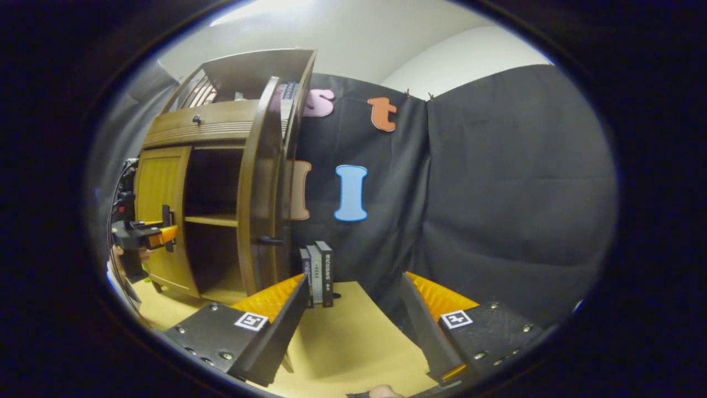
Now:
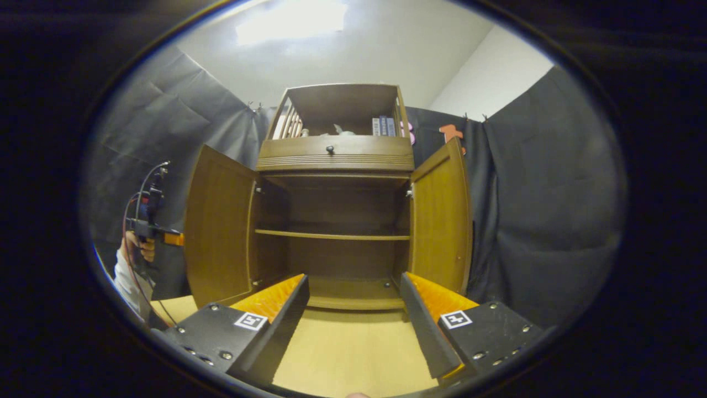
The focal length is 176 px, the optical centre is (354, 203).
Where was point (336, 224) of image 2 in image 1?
[222, 206]
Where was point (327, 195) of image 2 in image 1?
[216, 173]
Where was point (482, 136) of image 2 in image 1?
[421, 114]
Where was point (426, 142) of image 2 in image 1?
[347, 113]
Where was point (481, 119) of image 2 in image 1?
[426, 98]
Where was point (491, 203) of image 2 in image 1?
[419, 189]
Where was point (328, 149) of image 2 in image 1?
[200, 117]
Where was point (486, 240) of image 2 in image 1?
[409, 232]
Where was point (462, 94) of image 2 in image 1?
[413, 74]
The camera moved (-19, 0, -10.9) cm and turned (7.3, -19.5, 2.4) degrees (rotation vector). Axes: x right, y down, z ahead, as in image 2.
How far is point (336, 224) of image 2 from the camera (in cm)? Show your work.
In image 1: (222, 206)
Lens distortion: too large to triangulate
Depth ≈ 71.2 cm
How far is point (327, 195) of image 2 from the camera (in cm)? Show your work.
In image 1: (216, 173)
Lens distortion: too large to triangulate
Depth ≈ 73.4 cm
